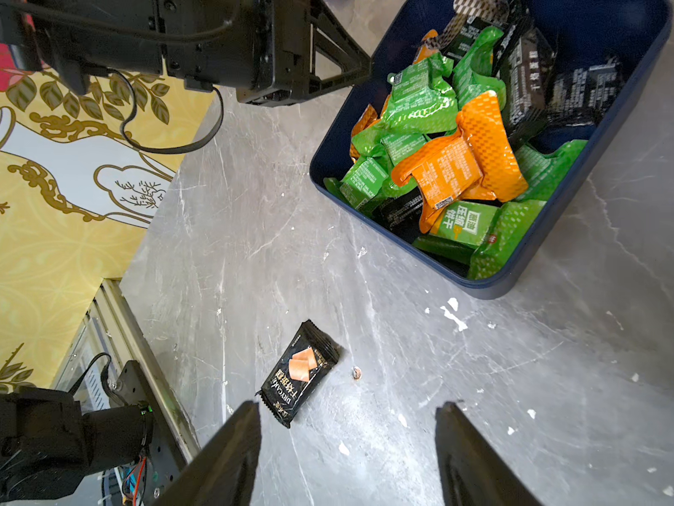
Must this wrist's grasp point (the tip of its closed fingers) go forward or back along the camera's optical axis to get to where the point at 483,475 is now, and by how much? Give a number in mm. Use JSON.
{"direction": "back", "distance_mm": 32}

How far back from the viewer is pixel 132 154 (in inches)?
19.99

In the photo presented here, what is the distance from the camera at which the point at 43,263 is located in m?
0.487

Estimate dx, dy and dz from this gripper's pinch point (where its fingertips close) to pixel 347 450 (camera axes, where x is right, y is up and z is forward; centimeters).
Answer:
(0.7, -10.5, 14.5)

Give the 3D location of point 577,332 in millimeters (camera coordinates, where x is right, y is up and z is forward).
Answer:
(158, -48, 182)

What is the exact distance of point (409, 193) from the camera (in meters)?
0.246

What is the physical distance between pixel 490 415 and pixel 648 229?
152 mm

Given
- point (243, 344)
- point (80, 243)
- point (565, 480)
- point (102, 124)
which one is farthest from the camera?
point (80, 243)

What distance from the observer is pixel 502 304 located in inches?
8.19

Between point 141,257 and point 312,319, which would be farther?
point 141,257

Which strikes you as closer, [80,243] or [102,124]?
[102,124]

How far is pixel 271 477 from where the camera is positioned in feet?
0.890

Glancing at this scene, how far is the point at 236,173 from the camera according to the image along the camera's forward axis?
423 mm

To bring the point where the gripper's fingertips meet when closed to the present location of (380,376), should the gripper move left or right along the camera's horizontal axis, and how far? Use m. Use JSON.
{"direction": "right", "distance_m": 0.035}

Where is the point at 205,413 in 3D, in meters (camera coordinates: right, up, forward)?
(-0.154, -0.176, 0.336)

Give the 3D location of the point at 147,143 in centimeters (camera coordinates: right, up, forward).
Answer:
(-34.0, 18.3, 51.8)

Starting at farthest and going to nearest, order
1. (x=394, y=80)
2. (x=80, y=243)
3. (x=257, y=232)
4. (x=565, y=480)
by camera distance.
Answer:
(x=80, y=243)
(x=257, y=232)
(x=394, y=80)
(x=565, y=480)

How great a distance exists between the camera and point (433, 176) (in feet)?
0.687

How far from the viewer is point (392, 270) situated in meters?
0.259

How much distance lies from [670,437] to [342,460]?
212 millimetres

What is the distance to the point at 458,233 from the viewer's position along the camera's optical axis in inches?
8.19

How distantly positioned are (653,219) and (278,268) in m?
0.312

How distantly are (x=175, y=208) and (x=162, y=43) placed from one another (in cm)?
36.1

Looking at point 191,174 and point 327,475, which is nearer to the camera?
point 327,475

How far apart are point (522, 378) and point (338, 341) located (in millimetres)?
146

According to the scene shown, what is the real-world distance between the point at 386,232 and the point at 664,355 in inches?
6.88

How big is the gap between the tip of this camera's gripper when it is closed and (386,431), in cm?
16.1
